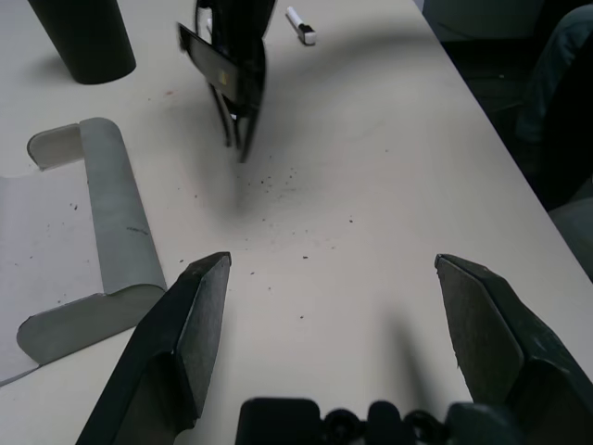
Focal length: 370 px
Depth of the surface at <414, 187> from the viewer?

8.1 in

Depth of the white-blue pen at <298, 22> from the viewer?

15.1 in

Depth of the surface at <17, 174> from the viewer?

9.5 in

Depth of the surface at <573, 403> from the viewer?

2.5 in

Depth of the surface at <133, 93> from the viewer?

12.3 in

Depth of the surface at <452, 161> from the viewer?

8.6 in

